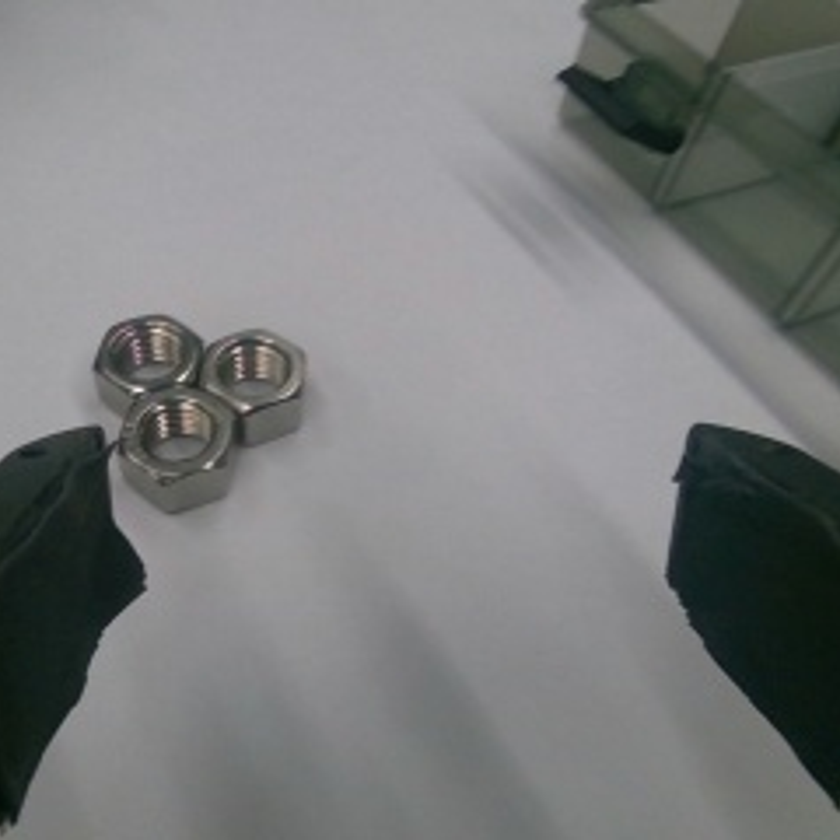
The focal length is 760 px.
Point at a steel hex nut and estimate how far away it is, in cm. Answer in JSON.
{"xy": [148, 358], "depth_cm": 16.4}
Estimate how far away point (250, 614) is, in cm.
13.7
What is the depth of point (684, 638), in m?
0.140
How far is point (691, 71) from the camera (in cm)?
18.2
